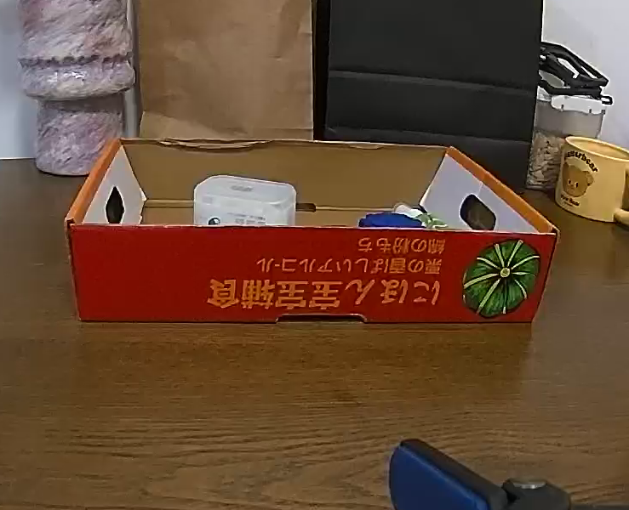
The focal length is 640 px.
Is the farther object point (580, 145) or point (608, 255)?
point (580, 145)

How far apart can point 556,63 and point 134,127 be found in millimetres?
539

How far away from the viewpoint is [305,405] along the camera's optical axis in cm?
34.5

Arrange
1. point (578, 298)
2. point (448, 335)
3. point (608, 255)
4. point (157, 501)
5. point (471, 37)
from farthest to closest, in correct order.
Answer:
point (471, 37)
point (608, 255)
point (578, 298)
point (448, 335)
point (157, 501)

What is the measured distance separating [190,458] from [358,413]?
0.323 ft

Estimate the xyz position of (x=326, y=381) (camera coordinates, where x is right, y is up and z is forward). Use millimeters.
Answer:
(8, -74, 370)

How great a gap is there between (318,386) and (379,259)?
0.096 meters

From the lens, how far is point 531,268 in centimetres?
43.6

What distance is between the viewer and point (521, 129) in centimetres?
73.7

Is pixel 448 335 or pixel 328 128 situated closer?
pixel 448 335

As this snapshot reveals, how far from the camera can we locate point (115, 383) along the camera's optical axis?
346 millimetres

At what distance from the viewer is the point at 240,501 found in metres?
0.274

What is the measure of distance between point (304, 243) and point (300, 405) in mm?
104

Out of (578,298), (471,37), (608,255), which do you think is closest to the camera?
(578,298)

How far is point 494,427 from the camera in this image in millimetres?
342

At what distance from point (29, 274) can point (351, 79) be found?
0.414m

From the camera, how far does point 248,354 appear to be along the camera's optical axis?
0.387m

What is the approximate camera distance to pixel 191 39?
708 mm

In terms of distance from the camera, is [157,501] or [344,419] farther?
[344,419]

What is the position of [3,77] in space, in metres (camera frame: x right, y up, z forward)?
(-0.401, 0.243, 0.746)

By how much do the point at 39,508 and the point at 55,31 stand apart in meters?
0.535

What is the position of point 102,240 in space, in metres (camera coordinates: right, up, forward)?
(-0.130, 0.009, 0.378)

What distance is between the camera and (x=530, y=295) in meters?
0.447
